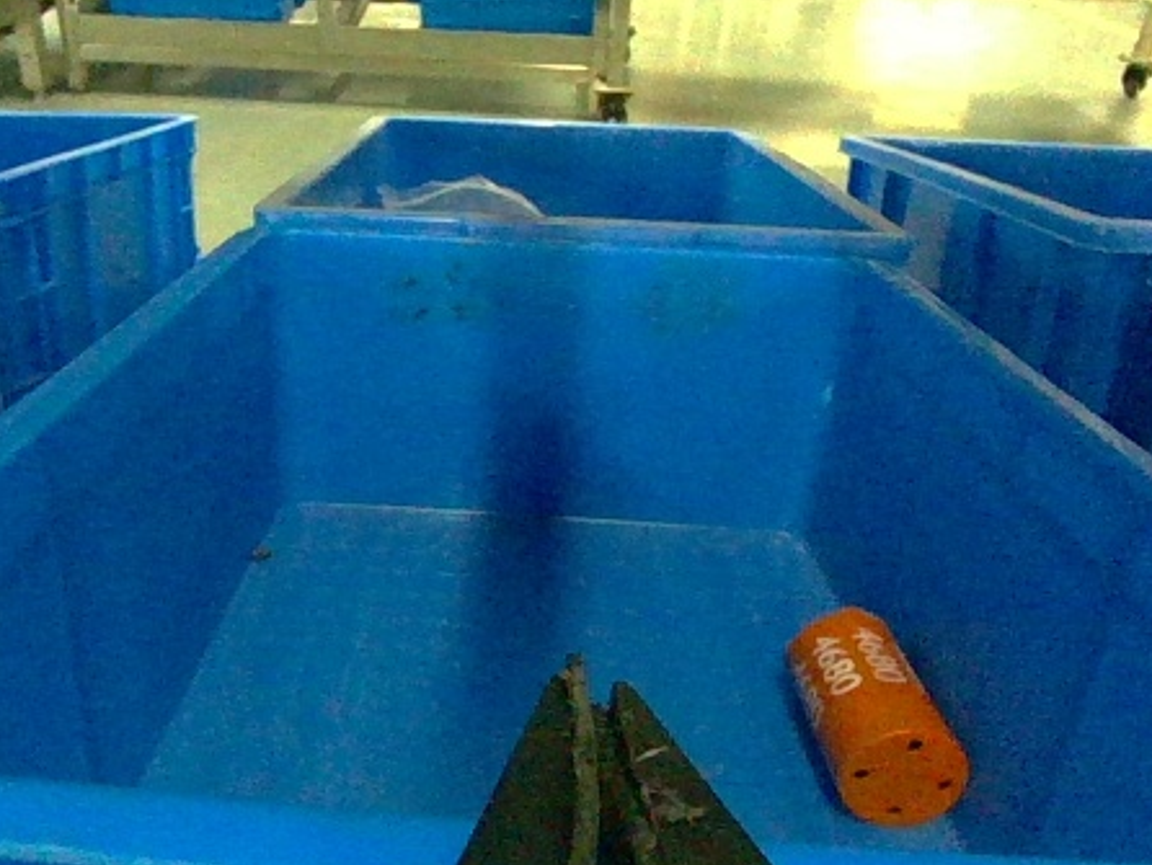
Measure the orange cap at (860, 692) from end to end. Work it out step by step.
Actual size ≈ 8.2 cm
Endpoints: (824, 619), (927, 824)
Size in the image = √((927 − 824)² + (824 − 619)²) = 229 px
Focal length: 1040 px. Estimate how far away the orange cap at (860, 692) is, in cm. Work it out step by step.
Depth = focal length × actual size ÷ size in the image = 1040 × 8.2 ÷ 229 = 37.2 cm
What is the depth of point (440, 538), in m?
0.556
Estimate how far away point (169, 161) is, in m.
0.902
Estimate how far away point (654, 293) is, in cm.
52.5
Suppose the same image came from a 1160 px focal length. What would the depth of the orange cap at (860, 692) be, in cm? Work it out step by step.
Depth = focal length × actual size ÷ size in the image = 1160 × 8.2 ÷ 229 = 41.5 cm
